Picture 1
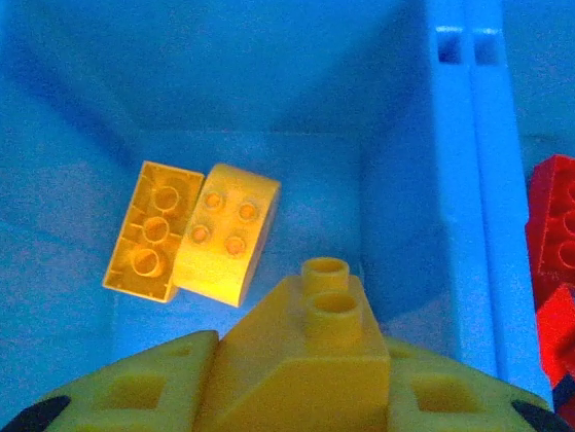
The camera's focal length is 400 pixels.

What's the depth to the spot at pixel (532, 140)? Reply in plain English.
It's roughly 215 millimeters from the lens.
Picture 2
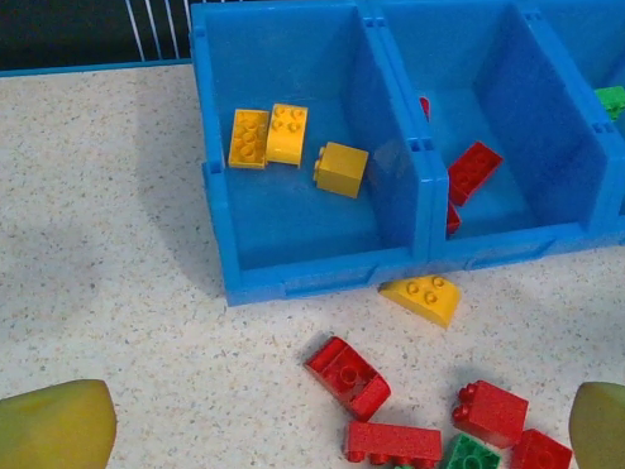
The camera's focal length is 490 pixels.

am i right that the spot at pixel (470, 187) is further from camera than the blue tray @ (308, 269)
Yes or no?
yes
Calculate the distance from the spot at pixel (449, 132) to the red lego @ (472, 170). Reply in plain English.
About 66 millimeters, straight-line.
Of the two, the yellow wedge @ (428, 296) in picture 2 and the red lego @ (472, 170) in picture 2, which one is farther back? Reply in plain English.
The red lego, by depth.
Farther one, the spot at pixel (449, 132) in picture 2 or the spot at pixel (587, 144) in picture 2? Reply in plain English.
The spot at pixel (449, 132) in picture 2 is the farther one.
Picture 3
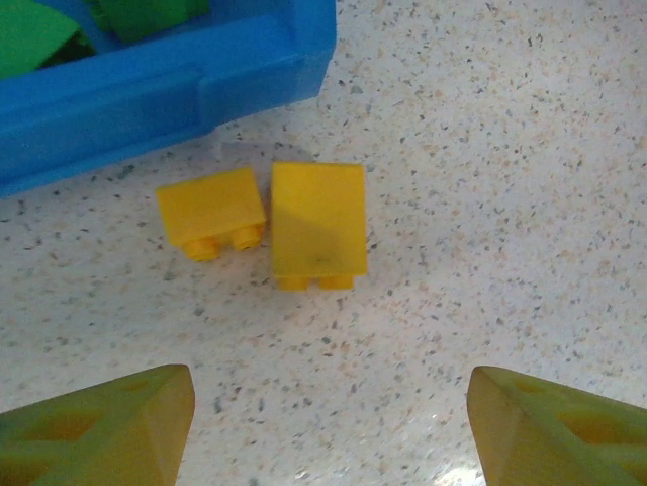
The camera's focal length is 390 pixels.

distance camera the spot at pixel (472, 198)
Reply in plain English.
Depth: 177 millimeters.
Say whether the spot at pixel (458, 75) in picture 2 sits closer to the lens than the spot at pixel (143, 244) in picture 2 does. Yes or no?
no
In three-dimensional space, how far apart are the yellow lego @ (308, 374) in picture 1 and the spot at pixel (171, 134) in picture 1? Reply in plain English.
That's roughly 187 millimeters.
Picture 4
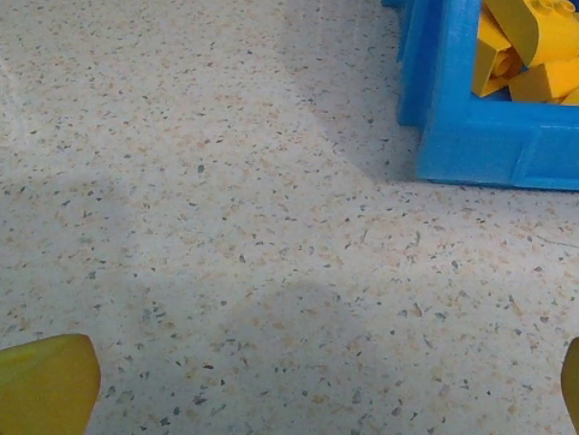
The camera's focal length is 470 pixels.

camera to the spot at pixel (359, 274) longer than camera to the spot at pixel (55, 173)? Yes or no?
no
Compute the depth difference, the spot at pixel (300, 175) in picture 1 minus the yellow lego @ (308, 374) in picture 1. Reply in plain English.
161 millimeters behind.
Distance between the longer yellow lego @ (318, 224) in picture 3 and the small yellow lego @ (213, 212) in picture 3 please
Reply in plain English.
They're about 34 millimeters apart.
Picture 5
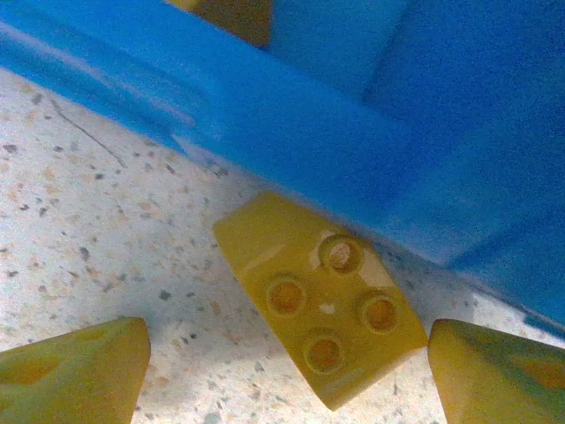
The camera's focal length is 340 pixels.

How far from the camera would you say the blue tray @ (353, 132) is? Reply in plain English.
Looks like 46 millimeters.
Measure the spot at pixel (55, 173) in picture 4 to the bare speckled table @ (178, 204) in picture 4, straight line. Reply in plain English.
Around 64 millimeters.
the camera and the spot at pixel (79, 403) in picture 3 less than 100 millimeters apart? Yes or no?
yes
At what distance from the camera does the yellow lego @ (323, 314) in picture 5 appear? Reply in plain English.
Around 85 millimeters.
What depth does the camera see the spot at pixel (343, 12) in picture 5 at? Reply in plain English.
Around 101 millimeters.
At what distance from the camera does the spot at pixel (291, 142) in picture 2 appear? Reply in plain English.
Depth: 438 millimeters.
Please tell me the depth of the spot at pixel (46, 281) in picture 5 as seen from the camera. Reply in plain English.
Around 97 millimeters.
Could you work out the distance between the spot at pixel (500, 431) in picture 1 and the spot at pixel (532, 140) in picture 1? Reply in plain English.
Best guess: 203 millimeters.
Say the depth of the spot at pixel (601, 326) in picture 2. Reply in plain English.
The depth is 415 millimeters.
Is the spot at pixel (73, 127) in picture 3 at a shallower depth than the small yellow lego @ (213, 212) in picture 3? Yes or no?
yes
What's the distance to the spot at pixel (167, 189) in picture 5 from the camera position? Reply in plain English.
99 millimeters from the camera.
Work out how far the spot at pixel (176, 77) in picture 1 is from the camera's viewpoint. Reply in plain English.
Estimated at 170 millimeters.
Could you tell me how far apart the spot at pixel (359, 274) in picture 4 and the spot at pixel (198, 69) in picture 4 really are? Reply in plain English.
Around 168 millimeters.
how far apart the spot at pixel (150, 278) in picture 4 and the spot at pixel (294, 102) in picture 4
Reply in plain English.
~128 millimeters
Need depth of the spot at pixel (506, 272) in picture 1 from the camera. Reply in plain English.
The spot at pixel (506, 272) in picture 1 sits about 101 millimeters away.
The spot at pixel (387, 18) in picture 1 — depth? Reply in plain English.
132 millimeters from the camera.
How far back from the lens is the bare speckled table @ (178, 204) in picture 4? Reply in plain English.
The bare speckled table @ (178, 204) in picture 4 sits about 217 millimeters away.
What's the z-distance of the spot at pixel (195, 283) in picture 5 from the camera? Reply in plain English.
I'd say 100 millimeters.
